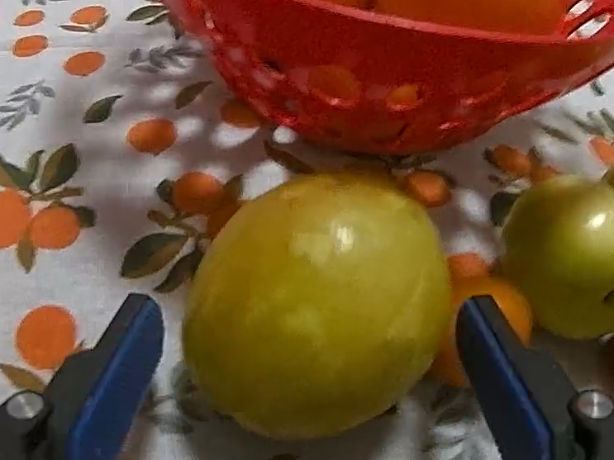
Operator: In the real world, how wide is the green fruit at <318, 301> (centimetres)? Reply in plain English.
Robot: A gripper closing on the green fruit at <318, 301> needs an opening of about 5.6cm.
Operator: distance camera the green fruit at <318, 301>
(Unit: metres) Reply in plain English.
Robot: Seen from the camera, the green fruit at <318, 301> lies at a depth of 0.096m.
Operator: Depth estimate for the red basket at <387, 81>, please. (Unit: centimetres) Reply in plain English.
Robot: The red basket at <387, 81> lies at roughly 13.2cm from the camera.
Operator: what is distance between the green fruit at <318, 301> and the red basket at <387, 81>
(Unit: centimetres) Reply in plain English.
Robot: Taking depth into account, the green fruit at <318, 301> and the red basket at <387, 81> are 6.4cm apart.
